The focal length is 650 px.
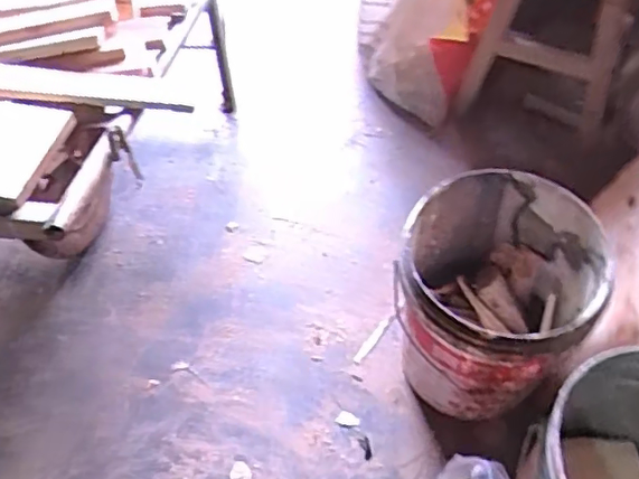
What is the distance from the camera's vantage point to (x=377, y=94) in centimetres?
170.2

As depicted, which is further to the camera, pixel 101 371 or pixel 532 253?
pixel 101 371

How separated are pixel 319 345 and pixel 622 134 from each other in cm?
90.4

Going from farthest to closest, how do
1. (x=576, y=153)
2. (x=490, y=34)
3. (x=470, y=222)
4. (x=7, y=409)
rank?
(x=576, y=153)
(x=490, y=34)
(x=7, y=409)
(x=470, y=222)

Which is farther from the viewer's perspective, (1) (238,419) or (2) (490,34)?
(2) (490,34)

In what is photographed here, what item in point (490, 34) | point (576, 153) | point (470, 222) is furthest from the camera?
point (576, 153)

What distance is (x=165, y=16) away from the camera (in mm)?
1312

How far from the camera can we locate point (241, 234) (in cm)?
149.8

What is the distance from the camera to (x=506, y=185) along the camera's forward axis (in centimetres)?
105.1

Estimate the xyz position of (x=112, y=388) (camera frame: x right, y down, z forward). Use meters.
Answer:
(-0.409, 0.295, 1.284)

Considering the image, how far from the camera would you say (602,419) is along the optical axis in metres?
1.033

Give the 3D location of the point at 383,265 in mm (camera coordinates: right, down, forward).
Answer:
(136, 56, 1387)

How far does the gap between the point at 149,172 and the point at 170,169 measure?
56mm

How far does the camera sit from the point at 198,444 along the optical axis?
1.207 meters

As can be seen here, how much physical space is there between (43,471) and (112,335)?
11.46 inches

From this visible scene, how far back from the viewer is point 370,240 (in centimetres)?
142.7

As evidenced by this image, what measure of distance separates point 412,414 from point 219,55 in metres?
1.028

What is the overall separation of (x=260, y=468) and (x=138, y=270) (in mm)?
539

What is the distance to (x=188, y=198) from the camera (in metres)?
1.602

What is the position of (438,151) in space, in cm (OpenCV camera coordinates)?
(27.5, -20.4, 150.8)

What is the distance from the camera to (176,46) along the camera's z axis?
53.00 inches

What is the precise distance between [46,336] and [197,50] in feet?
2.562

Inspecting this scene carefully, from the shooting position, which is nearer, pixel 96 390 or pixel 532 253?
pixel 532 253
